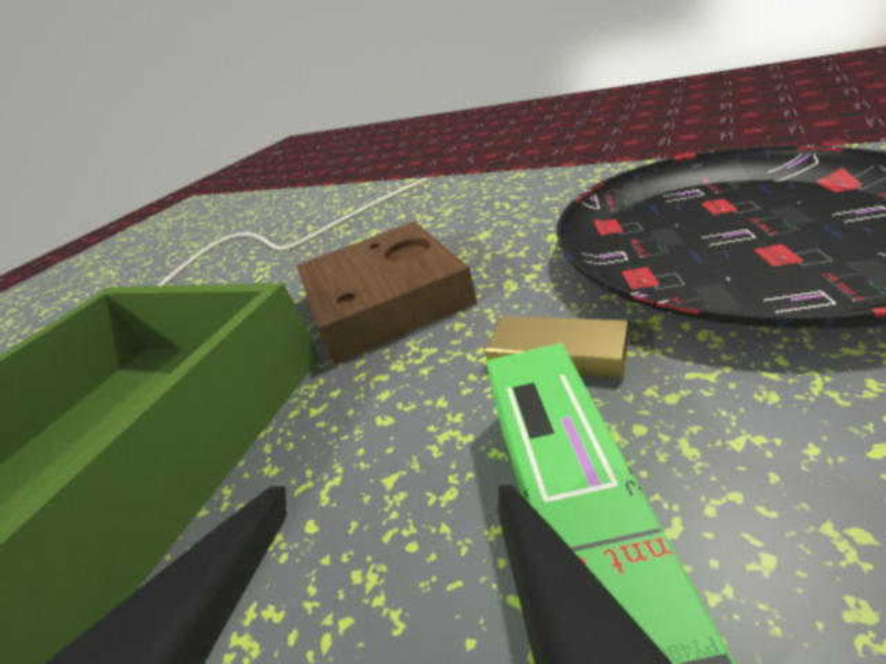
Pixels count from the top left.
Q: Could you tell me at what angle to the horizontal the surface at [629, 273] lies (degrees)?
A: 0
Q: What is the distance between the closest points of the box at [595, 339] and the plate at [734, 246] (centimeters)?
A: 1.0
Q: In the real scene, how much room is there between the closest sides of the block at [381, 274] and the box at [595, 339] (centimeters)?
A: 3.5
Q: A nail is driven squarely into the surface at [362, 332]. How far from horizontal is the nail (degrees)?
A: 0
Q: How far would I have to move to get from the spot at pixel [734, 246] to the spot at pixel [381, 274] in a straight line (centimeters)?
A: 19.6
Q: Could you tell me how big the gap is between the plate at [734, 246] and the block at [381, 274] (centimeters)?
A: 5.2
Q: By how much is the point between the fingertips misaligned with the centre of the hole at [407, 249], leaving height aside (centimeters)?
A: 20.4
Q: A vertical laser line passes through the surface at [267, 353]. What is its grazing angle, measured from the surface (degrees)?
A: 0
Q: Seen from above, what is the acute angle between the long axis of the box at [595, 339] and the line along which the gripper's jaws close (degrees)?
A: 23
